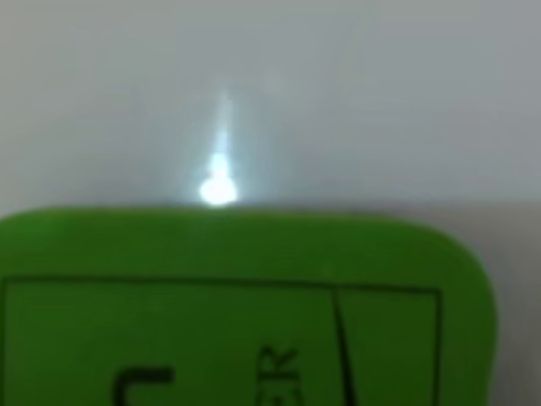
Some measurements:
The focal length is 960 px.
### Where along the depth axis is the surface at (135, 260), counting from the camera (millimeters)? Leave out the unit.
94

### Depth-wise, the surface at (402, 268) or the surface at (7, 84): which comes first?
surface at (402, 268)

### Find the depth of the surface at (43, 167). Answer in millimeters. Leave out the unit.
127

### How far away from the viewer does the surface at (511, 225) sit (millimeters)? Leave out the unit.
133

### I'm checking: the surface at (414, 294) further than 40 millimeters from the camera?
yes

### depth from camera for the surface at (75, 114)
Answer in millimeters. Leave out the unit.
127

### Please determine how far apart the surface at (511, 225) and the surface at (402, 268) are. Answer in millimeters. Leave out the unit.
41

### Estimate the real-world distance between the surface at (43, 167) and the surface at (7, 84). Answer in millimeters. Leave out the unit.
12

